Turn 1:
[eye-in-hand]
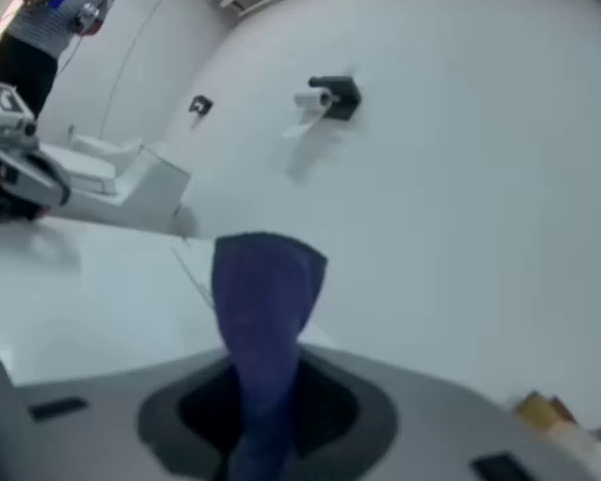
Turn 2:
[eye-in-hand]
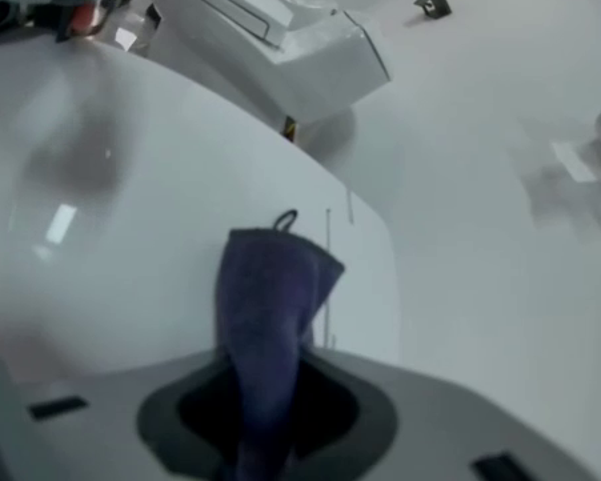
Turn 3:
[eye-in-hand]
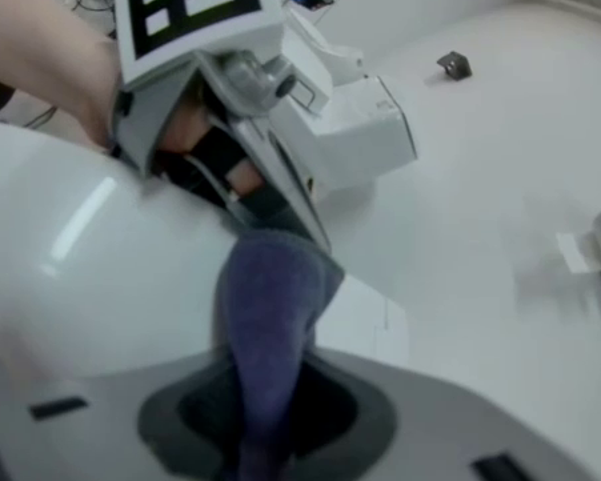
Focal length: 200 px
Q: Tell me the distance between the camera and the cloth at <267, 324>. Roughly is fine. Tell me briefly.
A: Roughly 8 cm.
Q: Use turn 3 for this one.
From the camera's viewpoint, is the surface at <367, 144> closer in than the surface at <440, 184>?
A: yes
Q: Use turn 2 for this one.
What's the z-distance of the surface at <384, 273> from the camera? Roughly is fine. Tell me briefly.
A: Its depth is about 27 cm.
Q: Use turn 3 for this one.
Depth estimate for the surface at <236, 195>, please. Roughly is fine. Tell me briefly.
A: Estimated at 10 cm.
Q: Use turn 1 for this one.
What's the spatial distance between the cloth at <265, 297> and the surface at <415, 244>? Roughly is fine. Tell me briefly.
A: Close to 43 cm.
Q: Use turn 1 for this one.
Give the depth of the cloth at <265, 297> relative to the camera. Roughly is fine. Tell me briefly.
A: 8 cm.
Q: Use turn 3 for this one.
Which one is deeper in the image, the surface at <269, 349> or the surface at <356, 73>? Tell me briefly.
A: The surface at <356, 73> is deeper.
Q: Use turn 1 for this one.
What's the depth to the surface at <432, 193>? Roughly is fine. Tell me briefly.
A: Close to 43 cm.
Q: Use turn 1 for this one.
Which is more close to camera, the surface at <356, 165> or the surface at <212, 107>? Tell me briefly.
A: The surface at <356, 165>, by the look of it.
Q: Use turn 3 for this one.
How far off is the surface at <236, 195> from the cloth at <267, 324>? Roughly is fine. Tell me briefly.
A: 7 cm
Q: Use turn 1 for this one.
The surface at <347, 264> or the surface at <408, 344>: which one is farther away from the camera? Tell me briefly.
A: The surface at <347, 264> is further.
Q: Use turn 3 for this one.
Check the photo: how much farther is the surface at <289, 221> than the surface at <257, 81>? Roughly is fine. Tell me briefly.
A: 3 cm.
